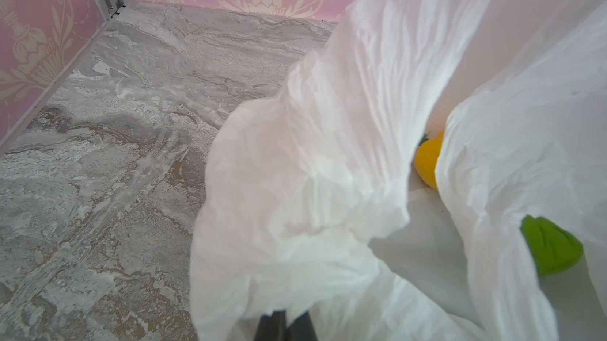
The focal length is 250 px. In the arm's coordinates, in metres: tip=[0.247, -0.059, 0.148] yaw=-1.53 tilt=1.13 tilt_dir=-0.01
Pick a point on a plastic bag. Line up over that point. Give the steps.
Plastic bag: at (353, 107)
Going straight down, the gripper lands at: (265, 328)
Offset right in the image ≈ 0.016 m
Offset up in the image ≈ 0.038 m
Image right, in the arm's axes = (cos(yaw), sin(yaw)) = (cos(-1.53), sin(-1.53)) = (0.041, -0.999)
Image up, in the arm's axes = (-sin(yaw), cos(yaw)) = (0.999, 0.041)
Move = offset right × image right + offset up × image up = 0.016 × (0.041, -0.999) + 0.038 × (0.999, 0.041) = (0.039, -0.014) m
Goal = tip + move = (0.247, -0.059) + (0.039, -0.014) = (0.286, -0.073) m
Distance to move = √(0.039² + (-0.014)²) = 0.041 m
Lined up before moving (within 0.02 m)? 0.041 ≥ 0.02, so no
